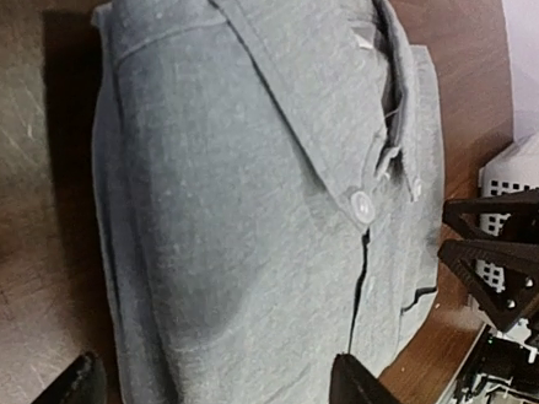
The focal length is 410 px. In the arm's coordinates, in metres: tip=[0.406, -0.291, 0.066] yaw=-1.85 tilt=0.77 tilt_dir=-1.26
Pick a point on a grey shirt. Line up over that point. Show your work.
Grey shirt: pixel (269, 144)
Where the gripper would land: (184, 355)
Gap right in the picture ~ 0.031 m
Gap up in the picture ~ 0.058 m
Picture right, in the arm's axes = (cos(yaw), sin(yaw)) = (cos(-1.85), sin(-1.85)) = (-0.276, -0.961)
Picture up, in the arm's axes = (-sin(yaw), cos(yaw)) = (0.961, -0.276)
Move = gap right * picture right + gap up * picture up = 0.031 * (-0.276, -0.961) + 0.058 * (0.961, -0.276) = (0.047, -0.046) m
Target = tip + move = (0.406, -0.291) + (0.047, -0.046) = (0.453, -0.337) m
Distance to move = sqrt(0.047**2 + (-0.046)**2) = 0.066 m
Lined up already (within 0.02 m)? 0.066 >= 0.02, so no
